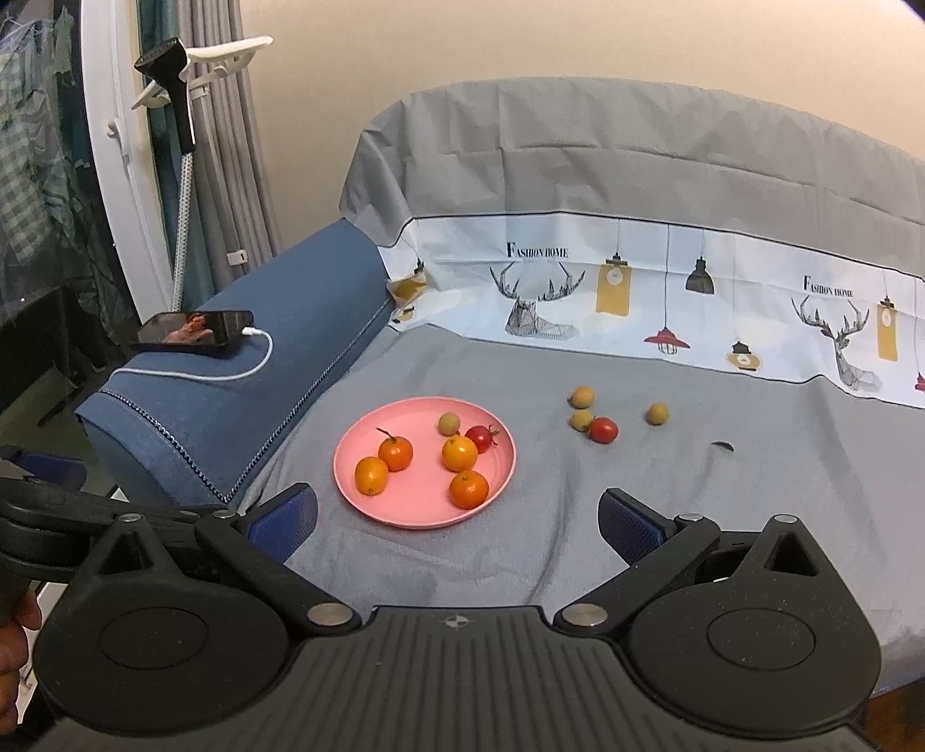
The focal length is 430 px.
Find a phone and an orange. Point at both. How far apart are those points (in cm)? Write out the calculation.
Phone: pixel (200, 332), depth ≈ 42.6 cm
Orange: pixel (470, 486), depth ≈ 41.4 cm
Gap across the image ≈ 34.3 cm
Depth gap = 42.6 - 41.4 = 1.2 cm
Straight-line distance = √(gap across the image² + depth gap²) = √(34.3² + 1.2²) = 34.3 cm
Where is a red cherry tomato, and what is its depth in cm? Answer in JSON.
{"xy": [483, 437], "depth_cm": 48.2}
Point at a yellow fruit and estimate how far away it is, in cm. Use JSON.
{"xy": [583, 398], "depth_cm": 54.8}
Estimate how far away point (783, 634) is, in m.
0.04
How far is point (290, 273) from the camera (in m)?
0.59
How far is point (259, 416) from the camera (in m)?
0.45
